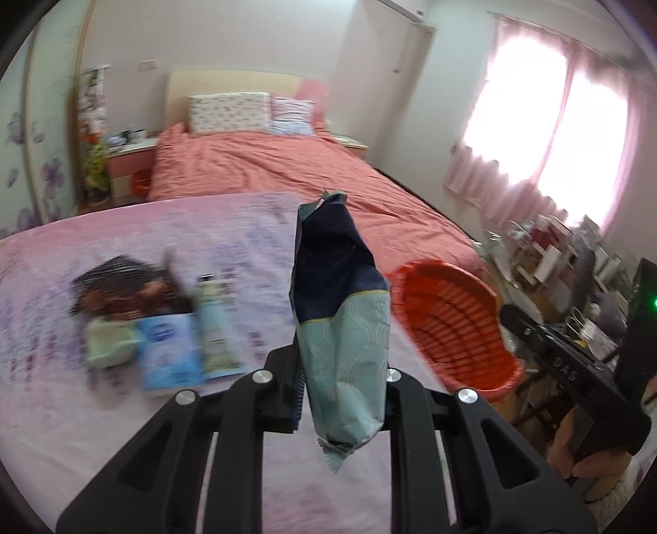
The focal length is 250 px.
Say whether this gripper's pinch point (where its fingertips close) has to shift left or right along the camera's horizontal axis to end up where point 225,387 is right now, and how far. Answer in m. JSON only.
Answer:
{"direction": "left", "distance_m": 0.093}

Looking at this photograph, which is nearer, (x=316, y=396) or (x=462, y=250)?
(x=316, y=396)

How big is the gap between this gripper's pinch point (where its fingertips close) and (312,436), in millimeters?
127

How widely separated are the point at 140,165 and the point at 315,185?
1393mm

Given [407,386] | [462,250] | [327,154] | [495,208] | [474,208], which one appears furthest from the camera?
[474,208]

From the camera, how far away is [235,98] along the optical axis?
1624 mm

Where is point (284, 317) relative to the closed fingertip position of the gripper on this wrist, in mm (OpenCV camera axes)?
(-48, 21, 150)

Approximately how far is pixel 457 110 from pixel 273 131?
2.008 m

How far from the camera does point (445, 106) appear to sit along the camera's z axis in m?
2.222

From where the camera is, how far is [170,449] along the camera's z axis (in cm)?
4.3

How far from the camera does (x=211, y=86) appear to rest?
152.1cm

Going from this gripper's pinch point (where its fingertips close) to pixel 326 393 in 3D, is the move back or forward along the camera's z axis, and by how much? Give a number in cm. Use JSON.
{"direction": "back", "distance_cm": 5.4}

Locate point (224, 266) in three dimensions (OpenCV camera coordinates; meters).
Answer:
(-0.136, -0.002, 0.315)

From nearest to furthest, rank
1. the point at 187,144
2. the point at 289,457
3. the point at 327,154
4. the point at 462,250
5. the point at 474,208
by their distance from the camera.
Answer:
1. the point at 289,457
2. the point at 462,250
3. the point at 187,144
4. the point at 327,154
5. the point at 474,208

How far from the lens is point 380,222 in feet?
3.593

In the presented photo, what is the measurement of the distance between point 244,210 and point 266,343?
0.273 m

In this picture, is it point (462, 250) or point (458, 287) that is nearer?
point (458, 287)

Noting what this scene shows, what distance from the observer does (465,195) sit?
7.612 ft

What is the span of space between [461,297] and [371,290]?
18.92 inches

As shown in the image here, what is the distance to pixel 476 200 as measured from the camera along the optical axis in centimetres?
223.0

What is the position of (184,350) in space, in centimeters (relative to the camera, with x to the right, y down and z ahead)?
(-12.9, 7.4, 19.4)

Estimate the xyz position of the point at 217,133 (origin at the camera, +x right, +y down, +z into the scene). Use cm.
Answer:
(-84.8, -104.4, 162.4)

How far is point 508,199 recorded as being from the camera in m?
1.877

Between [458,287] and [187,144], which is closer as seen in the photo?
[458,287]

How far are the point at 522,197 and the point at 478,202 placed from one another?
0.521 metres

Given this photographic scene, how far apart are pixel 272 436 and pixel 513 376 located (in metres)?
0.363

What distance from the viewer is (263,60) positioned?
1638mm
